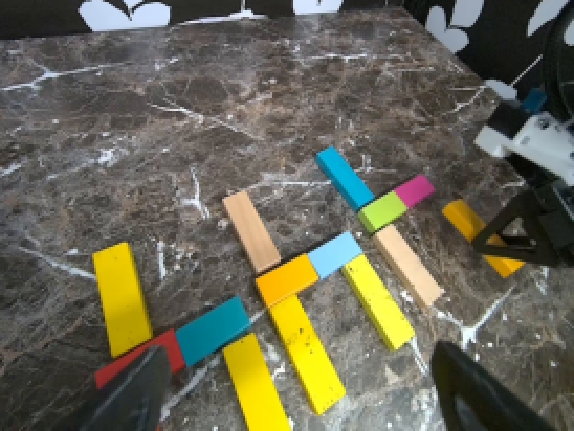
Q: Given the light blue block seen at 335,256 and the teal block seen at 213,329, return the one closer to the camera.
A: The teal block
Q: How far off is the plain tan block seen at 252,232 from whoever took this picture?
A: Roughly 294 millimeters
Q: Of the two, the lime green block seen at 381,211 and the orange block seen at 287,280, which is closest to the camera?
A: The orange block
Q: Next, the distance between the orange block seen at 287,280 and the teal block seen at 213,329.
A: Roughly 79 millimeters
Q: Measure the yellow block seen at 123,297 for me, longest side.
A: Roughly 90 millimeters
